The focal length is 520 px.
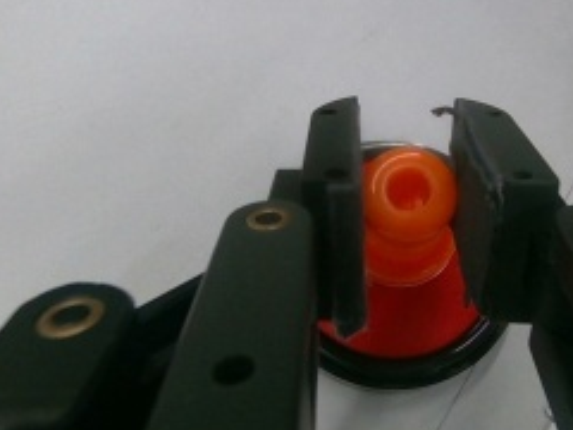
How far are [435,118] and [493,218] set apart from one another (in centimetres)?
9.6

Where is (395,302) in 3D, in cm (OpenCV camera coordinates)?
(2.7, 2.2, 12.6)

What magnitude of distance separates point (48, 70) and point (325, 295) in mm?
147

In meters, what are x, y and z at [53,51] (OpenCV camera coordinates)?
(-0.079, -0.057, 0.189)

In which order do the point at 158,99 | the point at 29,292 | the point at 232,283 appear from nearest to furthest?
the point at 232,283 < the point at 29,292 < the point at 158,99

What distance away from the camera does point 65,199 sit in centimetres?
16.2

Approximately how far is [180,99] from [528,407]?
139mm

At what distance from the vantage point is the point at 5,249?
156 mm

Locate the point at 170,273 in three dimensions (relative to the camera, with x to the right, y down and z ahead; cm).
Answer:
(-3.1, 1.6, 14.8)

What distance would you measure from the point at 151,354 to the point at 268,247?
2.0 centimetres

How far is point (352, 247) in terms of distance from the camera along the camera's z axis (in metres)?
0.079

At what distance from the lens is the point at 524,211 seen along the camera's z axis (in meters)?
0.074

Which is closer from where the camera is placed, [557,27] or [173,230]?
[173,230]

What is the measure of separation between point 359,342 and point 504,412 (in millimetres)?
41

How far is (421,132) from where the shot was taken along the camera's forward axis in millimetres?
162

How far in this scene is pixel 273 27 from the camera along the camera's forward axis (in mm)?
188

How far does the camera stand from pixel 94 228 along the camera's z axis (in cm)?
15.7

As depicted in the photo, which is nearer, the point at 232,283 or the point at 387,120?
the point at 232,283

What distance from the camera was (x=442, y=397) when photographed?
0.416 ft

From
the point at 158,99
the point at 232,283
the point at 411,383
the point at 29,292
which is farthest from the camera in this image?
the point at 158,99

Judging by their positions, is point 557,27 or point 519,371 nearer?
point 519,371

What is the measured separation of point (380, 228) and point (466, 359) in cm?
4.6

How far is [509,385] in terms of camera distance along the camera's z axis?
12.6cm
